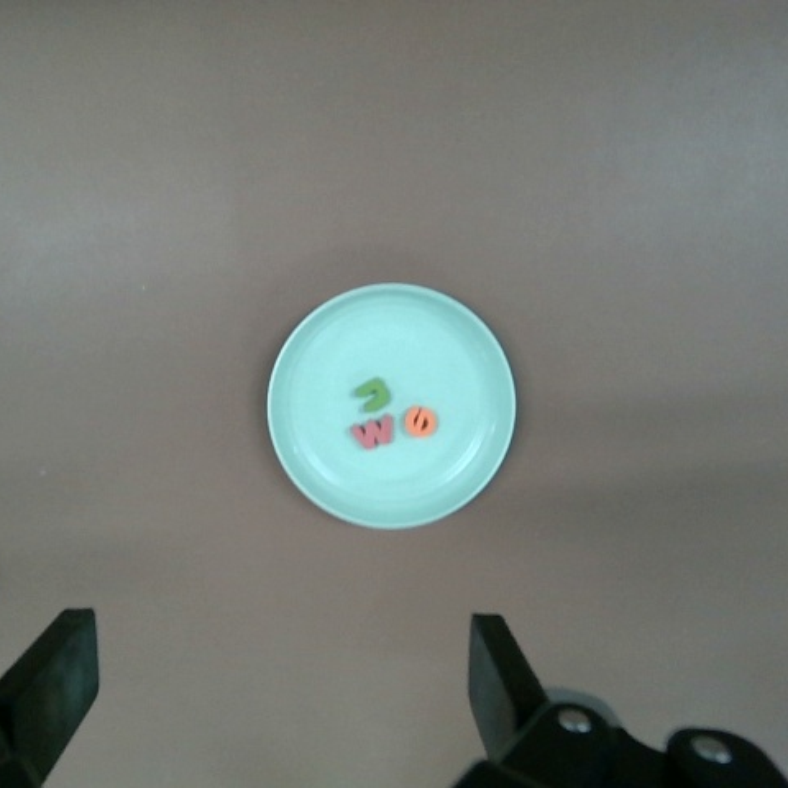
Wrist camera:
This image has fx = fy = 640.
tool tip to the blue plate at pixel 389,389: 37 cm
